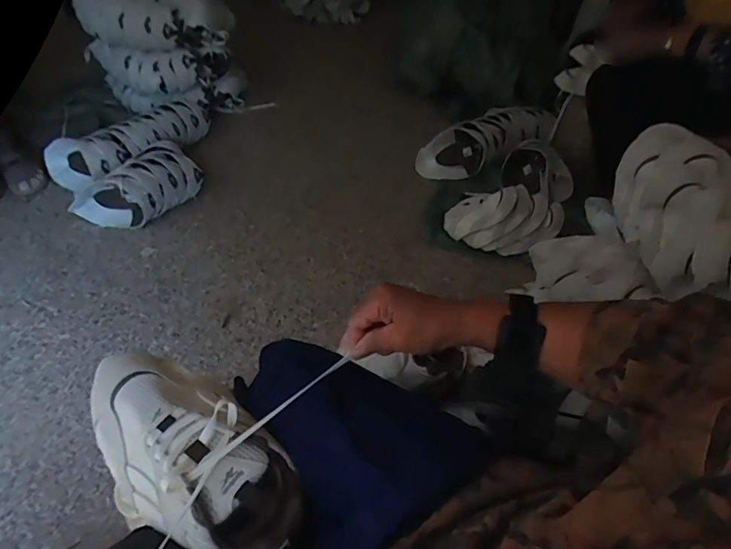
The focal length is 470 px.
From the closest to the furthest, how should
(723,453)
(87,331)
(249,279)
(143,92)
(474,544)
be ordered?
(723,453) < (474,544) < (87,331) < (249,279) < (143,92)

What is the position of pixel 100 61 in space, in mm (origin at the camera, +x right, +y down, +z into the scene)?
(-918, -738, 1634)

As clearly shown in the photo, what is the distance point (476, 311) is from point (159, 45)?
4.955ft

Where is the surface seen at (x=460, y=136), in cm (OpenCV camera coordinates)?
(29.4, -42.6, 145.3)

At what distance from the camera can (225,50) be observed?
1619 millimetres

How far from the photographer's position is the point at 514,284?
1136 mm

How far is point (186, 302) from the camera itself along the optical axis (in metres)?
1.105

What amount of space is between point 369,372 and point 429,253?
83.2 centimetres

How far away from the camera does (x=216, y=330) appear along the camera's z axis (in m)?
1.057

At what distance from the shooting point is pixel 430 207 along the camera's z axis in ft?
4.290

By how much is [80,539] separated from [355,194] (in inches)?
37.99

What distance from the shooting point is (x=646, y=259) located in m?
0.711

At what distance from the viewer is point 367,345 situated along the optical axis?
1.415 ft

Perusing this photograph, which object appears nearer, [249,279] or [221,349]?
[221,349]

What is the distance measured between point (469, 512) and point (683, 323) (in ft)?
0.693

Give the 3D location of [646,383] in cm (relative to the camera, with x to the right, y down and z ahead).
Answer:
(20.4, 7.9, 34.3)

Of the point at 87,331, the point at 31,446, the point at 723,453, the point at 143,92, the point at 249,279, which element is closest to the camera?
the point at 723,453

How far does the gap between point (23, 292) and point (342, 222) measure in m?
0.792

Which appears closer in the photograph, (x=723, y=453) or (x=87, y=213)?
(x=723, y=453)

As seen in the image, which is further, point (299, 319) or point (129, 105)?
point (129, 105)

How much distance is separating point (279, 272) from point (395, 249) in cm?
30.7

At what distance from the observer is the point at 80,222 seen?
4.209 ft

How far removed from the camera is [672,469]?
0.231 metres
